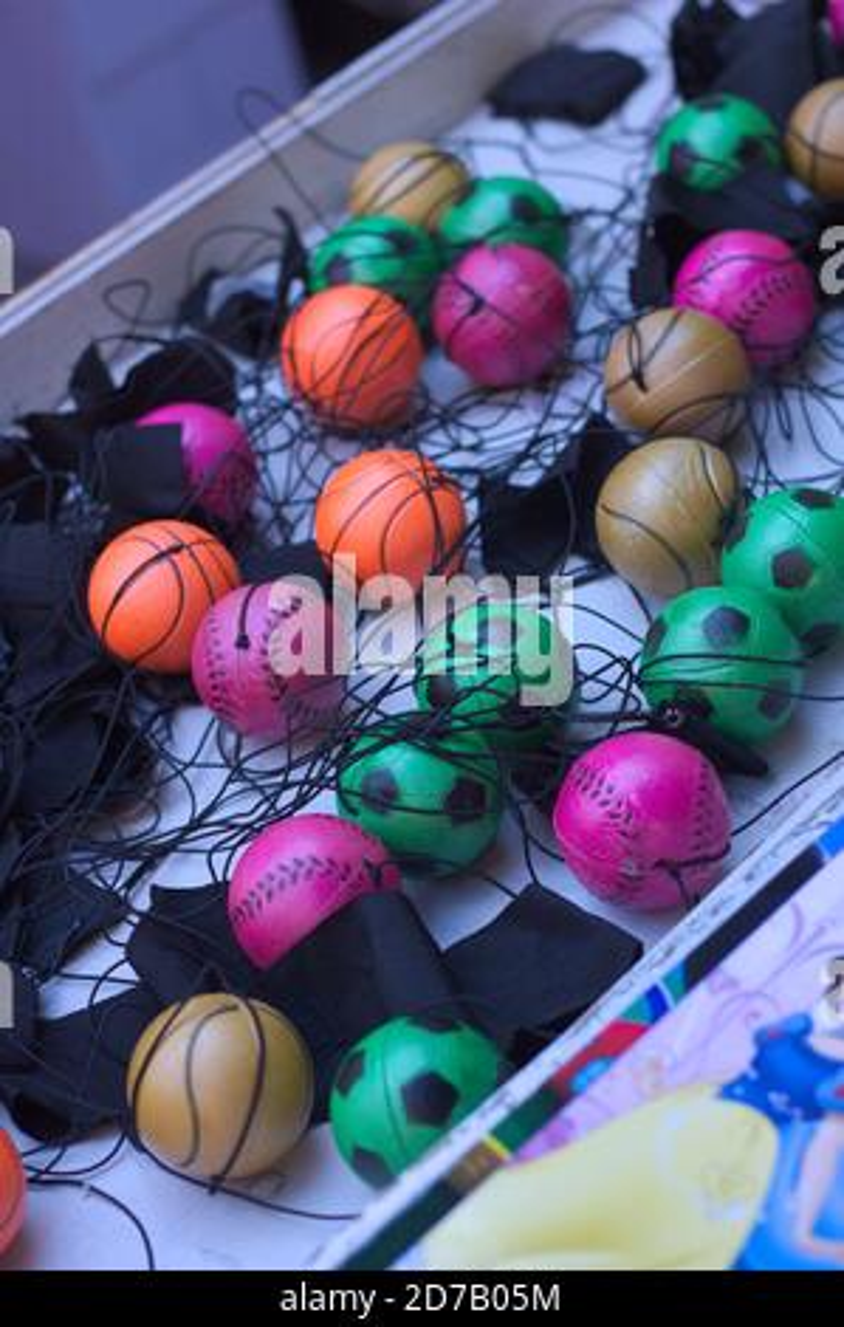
- What's the camera depth reading for the green soccer ball @ (407, 1091)?
- 821 mm
- Estimate the true distance between the pink ball with stitching @ (644, 823) and the green soccer ball @ (407, 1091).
- 127 mm
- Pick the nearer of the bouncy ball @ (221, 1088) and the orange basketball @ (156, 591).
- the bouncy ball
